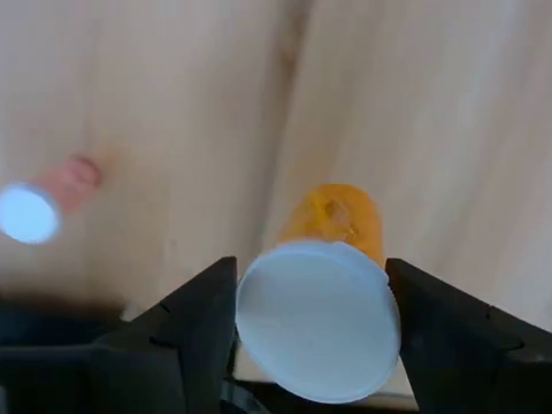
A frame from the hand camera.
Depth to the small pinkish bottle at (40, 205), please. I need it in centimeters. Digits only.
16.8
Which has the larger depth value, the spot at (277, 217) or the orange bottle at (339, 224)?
spot at (277, 217)
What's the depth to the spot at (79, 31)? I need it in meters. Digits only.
0.195
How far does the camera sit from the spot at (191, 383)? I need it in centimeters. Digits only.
6.6
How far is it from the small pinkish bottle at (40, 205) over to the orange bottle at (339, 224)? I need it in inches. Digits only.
5.3
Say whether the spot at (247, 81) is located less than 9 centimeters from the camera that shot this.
No.
